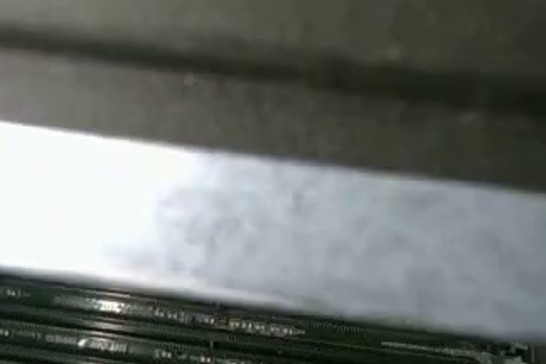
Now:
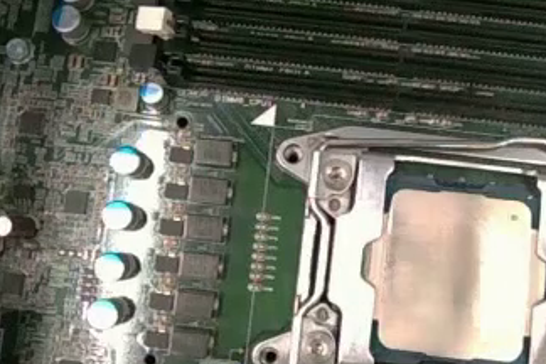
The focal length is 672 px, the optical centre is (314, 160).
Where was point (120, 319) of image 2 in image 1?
out of view
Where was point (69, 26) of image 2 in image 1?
out of view
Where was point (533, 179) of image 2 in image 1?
out of view
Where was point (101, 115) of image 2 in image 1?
out of view
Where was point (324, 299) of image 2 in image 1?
out of view
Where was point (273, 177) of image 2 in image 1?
out of view
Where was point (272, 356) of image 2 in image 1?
out of view
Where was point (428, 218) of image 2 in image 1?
out of view
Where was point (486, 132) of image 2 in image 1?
out of view
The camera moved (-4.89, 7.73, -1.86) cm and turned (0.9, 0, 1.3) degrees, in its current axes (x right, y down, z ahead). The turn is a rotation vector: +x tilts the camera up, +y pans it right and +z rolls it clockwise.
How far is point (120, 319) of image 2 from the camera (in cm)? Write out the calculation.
In image 1: out of view, so can't triangulate
Depth ~ 17.7 cm
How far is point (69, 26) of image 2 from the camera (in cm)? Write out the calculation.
In image 1: out of view, so can't triangulate
Depth ~ 18.4 cm
